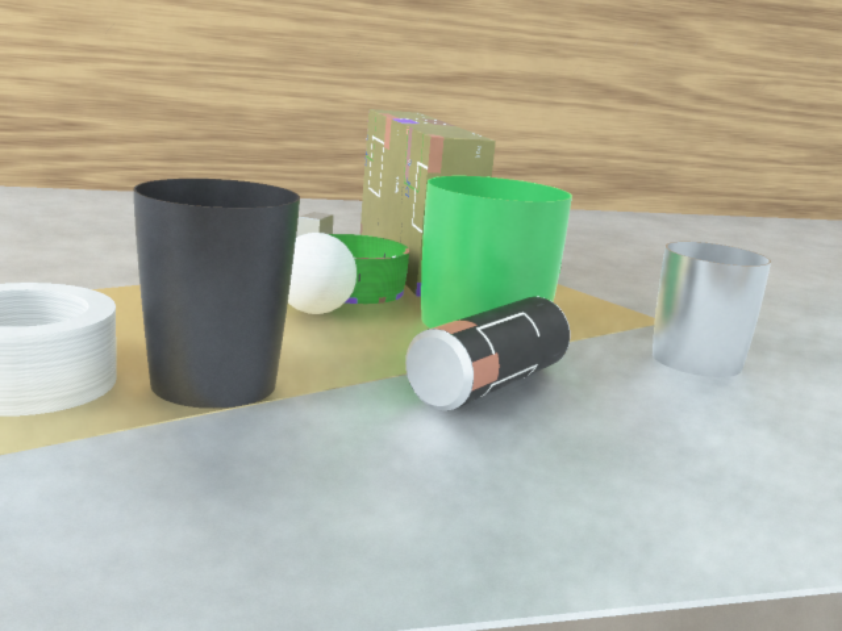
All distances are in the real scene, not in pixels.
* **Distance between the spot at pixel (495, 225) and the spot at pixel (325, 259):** 14 cm
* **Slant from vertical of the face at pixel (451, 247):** 2°
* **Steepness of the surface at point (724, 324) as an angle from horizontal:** 87°
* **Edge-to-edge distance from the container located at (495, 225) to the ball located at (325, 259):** 5 cm
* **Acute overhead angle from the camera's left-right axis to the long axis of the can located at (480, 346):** 52°
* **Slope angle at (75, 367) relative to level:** 90°
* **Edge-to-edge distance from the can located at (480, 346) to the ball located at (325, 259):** 13 cm
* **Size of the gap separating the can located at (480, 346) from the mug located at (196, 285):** 8 cm
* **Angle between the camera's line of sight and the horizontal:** 17°
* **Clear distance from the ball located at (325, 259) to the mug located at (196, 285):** 8 cm
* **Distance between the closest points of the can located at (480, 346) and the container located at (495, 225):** 2 cm
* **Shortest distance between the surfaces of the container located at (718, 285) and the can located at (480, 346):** 9 cm
